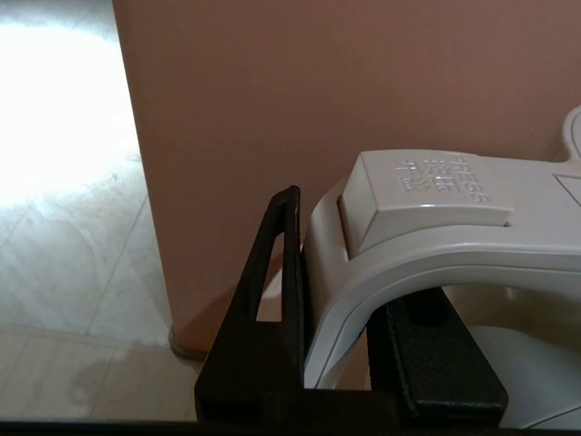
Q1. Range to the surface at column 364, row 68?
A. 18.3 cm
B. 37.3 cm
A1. B

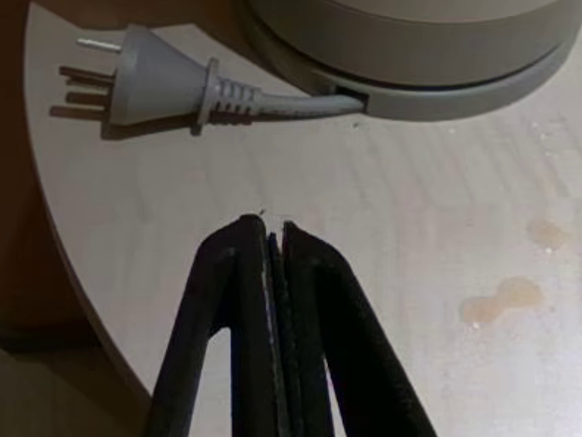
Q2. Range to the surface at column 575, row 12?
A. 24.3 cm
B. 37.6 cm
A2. B

